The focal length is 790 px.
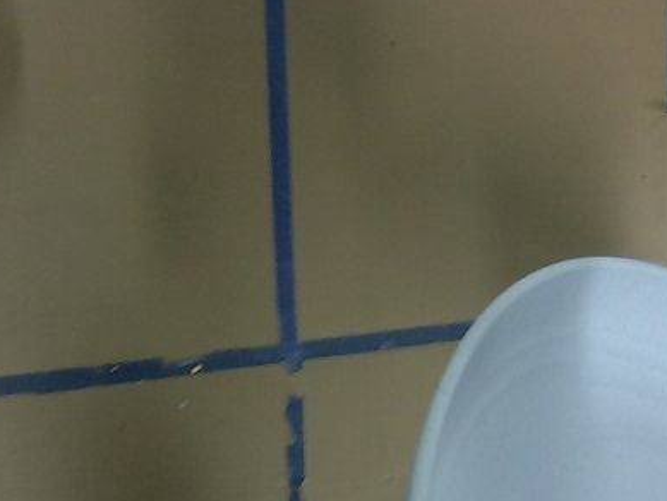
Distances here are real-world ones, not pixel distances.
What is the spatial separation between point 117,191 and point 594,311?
24.0 cm

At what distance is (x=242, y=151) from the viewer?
1.267 feet

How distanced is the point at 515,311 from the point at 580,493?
0.156ft

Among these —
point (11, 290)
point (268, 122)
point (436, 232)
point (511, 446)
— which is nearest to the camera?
point (511, 446)

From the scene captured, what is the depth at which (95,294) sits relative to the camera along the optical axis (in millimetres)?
365

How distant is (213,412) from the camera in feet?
1.269

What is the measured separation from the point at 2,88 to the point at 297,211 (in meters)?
0.144

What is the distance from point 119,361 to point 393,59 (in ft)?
0.665

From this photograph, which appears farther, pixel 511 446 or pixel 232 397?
pixel 232 397

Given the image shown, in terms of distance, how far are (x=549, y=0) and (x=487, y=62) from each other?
2.04 inches

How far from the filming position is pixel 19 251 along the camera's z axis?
353 mm

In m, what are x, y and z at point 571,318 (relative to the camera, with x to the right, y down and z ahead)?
(0.059, 0.017, 0.195)

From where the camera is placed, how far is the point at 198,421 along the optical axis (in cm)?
38.4

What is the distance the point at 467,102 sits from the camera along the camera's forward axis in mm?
427

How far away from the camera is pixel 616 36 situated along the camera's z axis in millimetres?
458

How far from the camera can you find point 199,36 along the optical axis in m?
0.376

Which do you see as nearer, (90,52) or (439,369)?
(90,52)

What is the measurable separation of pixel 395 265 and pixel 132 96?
0.155m

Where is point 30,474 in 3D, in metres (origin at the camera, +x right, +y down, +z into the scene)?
(-0.138, 0.102, 0.358)

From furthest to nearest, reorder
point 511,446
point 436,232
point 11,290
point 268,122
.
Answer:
point 436,232 → point 268,122 → point 11,290 → point 511,446

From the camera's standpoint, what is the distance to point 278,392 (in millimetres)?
398

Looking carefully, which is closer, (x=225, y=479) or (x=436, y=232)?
(x=225, y=479)

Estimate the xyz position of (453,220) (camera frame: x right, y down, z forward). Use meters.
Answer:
(0.064, -0.016, 0.427)
